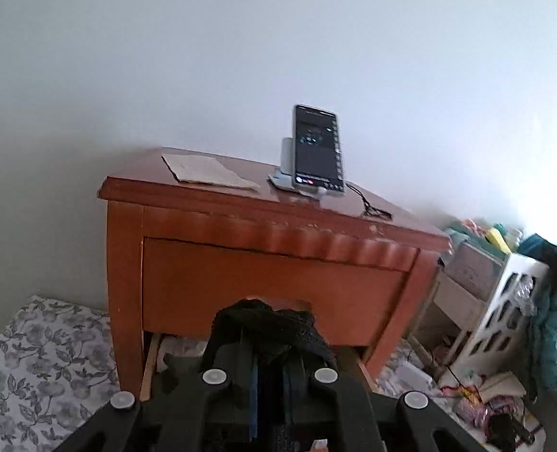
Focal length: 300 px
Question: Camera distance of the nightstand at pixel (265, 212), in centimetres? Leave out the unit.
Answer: 31.9

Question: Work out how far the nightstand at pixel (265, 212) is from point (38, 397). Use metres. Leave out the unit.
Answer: 0.622

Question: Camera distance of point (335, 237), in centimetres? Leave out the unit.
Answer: 36.9

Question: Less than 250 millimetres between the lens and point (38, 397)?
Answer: no

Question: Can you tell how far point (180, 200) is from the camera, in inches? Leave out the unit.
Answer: 11.8

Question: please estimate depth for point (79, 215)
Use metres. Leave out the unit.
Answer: 0.649

